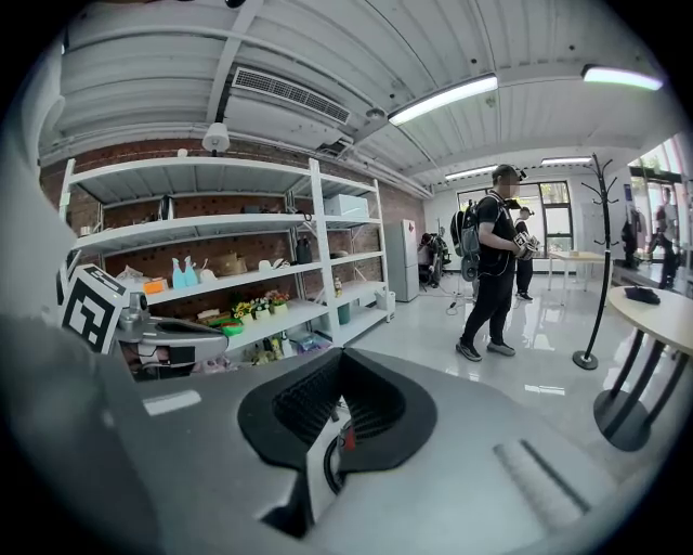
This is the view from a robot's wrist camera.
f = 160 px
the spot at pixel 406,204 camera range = 4.1 m
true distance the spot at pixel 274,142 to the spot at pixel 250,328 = 2.0 m
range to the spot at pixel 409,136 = 2.1 m
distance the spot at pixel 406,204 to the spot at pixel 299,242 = 3.8 m
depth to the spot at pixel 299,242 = 1.3 m
